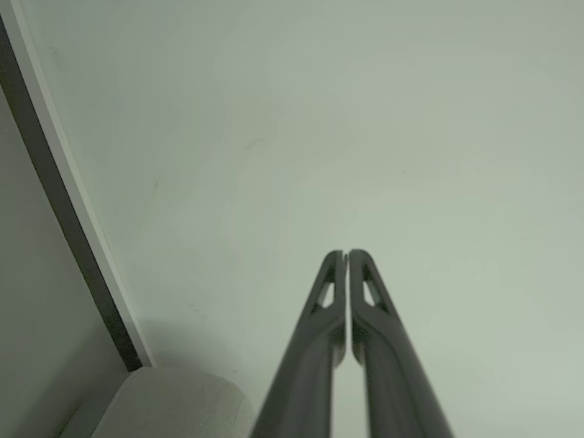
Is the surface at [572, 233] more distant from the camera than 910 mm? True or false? False.
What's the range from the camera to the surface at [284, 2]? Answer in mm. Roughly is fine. 480 mm.
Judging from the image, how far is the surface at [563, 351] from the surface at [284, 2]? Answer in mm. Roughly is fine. 862 mm.
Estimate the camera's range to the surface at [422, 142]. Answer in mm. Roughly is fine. 538 mm.
